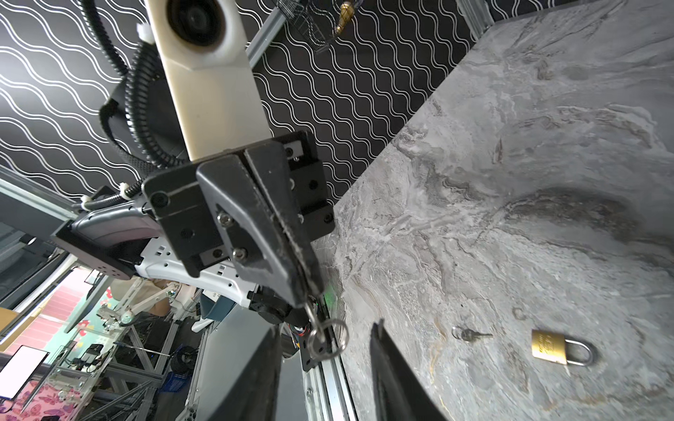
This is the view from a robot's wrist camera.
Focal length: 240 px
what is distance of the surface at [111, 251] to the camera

The camera is separated from the surface at [111, 251] by 13 in.

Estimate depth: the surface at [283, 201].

From the lens, the surface at [283, 201] is about 4 in away.

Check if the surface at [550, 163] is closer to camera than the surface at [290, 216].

Nope.

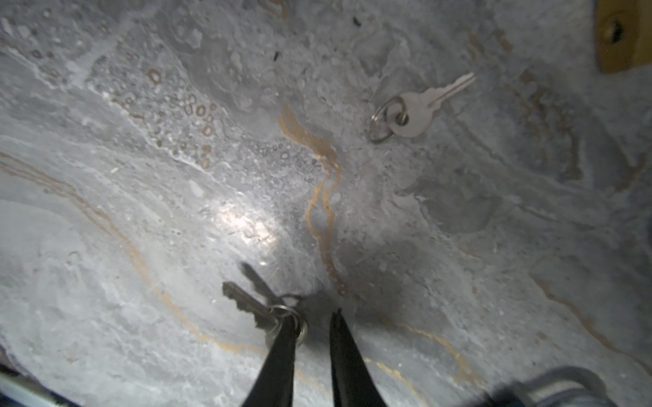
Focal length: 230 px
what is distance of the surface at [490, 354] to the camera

The camera is separated from the surface at [490, 354] by 4 in.

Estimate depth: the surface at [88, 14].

From the lens, the surface at [88, 14] is about 3 in away.

